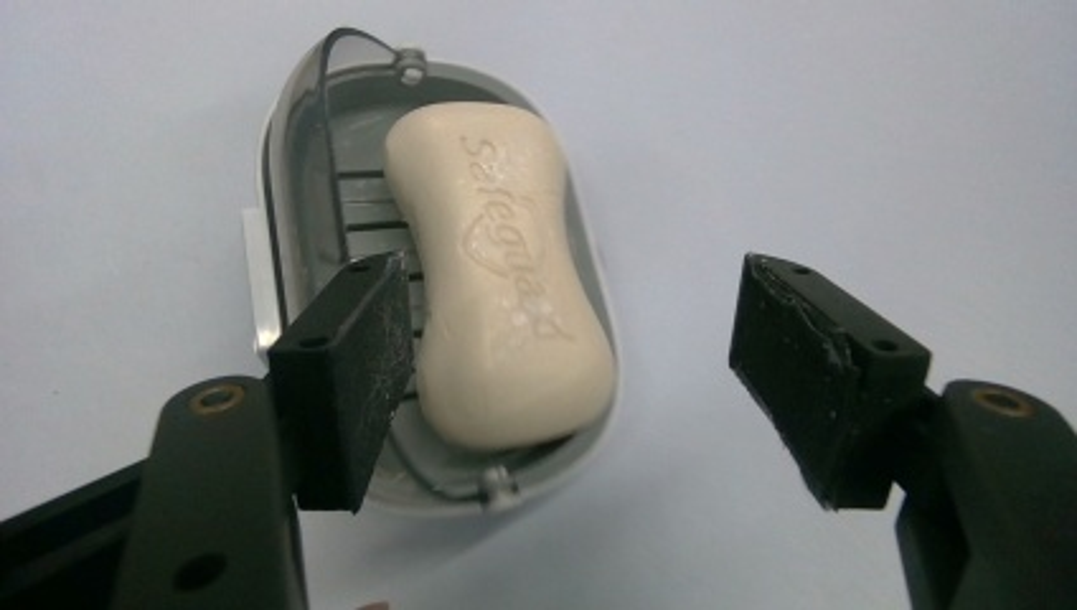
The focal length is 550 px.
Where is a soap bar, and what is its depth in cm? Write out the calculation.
Position in the image: (501, 270)
Opposite edges: (476, 103), (526, 445)
Size in pixels = sqrt((526 - 476)**2 + (445 - 103)**2) = 346 px
True size ~ 9.6 cm
Depth = focal length * true size / size in pixels = 550 * 9.6 / 346 = 15.3 cm
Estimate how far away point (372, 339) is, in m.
0.088
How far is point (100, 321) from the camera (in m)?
0.171
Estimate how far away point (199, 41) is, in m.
0.200
